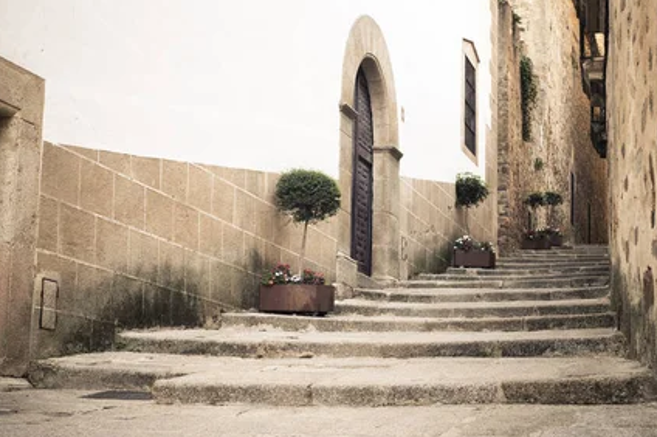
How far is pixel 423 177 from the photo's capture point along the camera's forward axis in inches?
500

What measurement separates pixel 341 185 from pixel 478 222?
5246mm

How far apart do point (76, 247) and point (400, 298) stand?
4293 millimetres

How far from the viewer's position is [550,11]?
20.5 meters

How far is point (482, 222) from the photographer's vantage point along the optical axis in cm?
1531

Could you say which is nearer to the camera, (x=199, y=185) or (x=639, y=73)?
(x=639, y=73)

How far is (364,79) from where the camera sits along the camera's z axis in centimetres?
1160

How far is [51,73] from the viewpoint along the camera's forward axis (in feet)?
20.4

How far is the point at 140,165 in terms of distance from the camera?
23.0 feet

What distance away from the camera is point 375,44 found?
11351 millimetres

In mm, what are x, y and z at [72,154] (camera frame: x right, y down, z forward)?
(-1749, -438, 6327)

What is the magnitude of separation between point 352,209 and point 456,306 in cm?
293

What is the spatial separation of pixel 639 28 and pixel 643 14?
17 centimetres

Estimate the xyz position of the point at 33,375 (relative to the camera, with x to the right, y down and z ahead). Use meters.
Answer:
(-1.85, 0.98, 5.79)

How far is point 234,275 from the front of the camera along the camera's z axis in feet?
27.5

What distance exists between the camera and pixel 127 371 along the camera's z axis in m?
5.66

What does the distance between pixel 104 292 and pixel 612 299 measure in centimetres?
369

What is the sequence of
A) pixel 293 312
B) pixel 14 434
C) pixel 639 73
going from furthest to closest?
1. pixel 293 312
2. pixel 639 73
3. pixel 14 434

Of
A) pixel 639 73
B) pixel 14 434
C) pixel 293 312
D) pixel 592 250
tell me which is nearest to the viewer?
pixel 14 434

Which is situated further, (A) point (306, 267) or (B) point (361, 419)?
(A) point (306, 267)

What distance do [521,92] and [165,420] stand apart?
51.4ft

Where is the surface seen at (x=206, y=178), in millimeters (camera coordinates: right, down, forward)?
(-1033, -335, 7898)

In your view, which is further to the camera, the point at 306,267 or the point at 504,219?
the point at 504,219
